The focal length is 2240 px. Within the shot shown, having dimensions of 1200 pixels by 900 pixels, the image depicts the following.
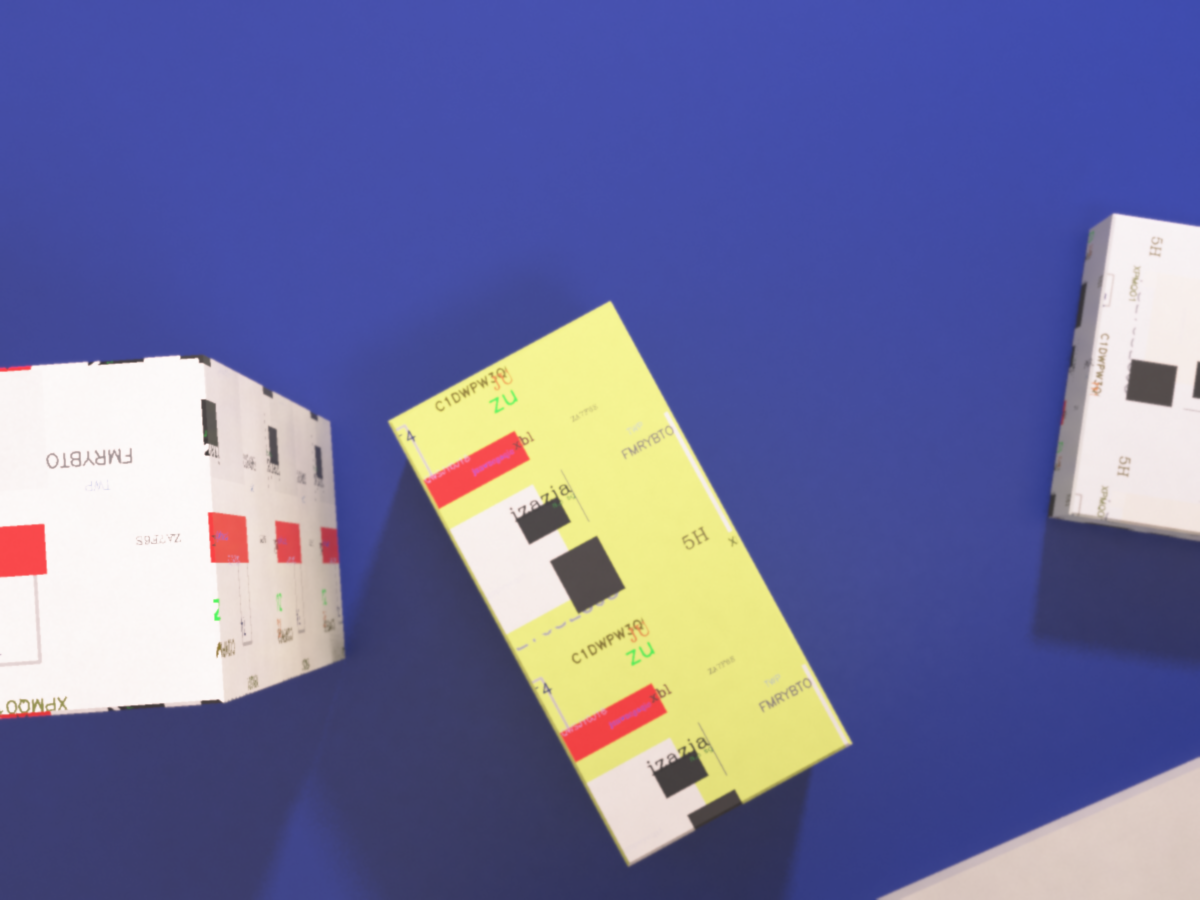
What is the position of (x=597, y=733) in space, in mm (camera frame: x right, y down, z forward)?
(-1, 69, 547)

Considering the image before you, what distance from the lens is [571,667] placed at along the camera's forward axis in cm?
54.8

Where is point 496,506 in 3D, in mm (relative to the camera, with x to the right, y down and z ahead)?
(-25, 14, 550)

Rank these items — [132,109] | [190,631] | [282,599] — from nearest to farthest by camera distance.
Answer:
[190,631] → [282,599] → [132,109]

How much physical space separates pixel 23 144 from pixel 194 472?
0.242 meters

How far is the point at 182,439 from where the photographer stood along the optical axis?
16.73 inches

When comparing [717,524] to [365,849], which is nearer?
[717,524]

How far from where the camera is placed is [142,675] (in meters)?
0.423

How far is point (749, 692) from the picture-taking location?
21.55 inches

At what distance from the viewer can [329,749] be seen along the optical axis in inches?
24.55

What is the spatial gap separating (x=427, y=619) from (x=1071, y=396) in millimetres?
189

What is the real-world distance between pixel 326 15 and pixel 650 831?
0.250 meters

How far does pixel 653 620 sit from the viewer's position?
548 millimetres

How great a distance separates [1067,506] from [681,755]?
0.435 ft

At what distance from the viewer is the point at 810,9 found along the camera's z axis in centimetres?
63.4

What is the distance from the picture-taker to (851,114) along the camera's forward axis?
633 mm

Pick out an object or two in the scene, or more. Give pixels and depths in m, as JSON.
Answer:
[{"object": "box", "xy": [619, 583], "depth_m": 0.549}]

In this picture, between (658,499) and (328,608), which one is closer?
(658,499)
